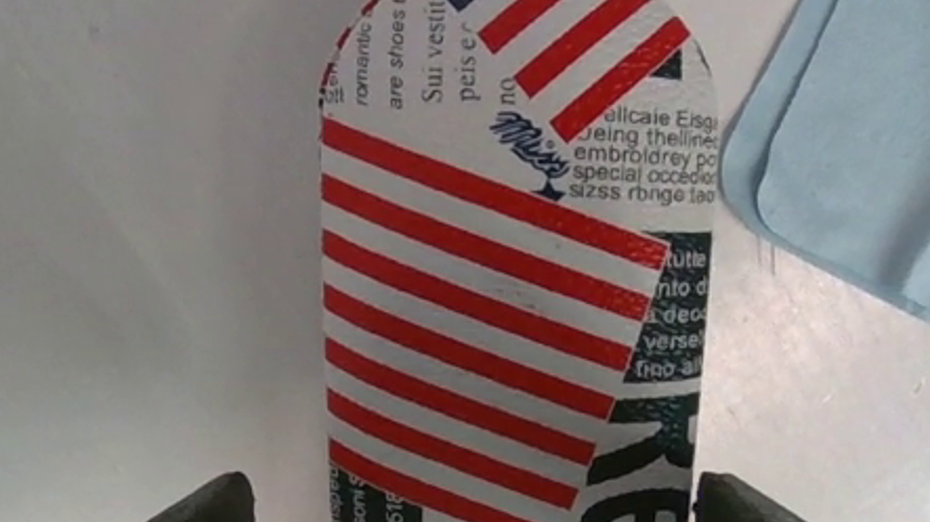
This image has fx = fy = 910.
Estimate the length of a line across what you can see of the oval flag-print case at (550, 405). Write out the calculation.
Physical size ≈ 5.7 cm
Edge pixels: (328, 405), (695, 405)
Size in pixels = 695 − 328 = 367 px
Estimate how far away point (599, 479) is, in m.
0.140
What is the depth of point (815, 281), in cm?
17.6
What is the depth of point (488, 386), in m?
0.136
